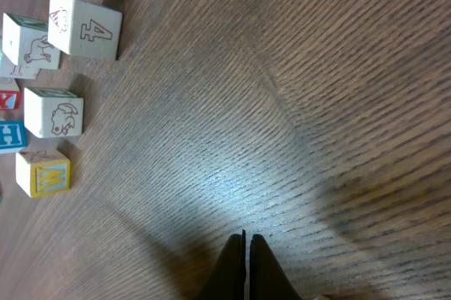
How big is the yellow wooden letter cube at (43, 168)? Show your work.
Physical size ≈ 3.8 cm
Edges: (43, 151), (43, 195)
Size in pixels = 195 - 151 = 44 px
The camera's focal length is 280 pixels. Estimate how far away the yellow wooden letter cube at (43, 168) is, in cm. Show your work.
Distance from the camera = focal length · physical size / size in pixels = 280 · 3.8 / 44 = 24.2 cm
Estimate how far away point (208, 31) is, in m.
0.134
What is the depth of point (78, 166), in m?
0.228
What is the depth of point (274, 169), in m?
0.120
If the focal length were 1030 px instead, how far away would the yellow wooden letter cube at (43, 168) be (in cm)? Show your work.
Distance from the camera = focal length · physical size / size in pixels = 1030 · 3.8 / 44 = 89.0 cm
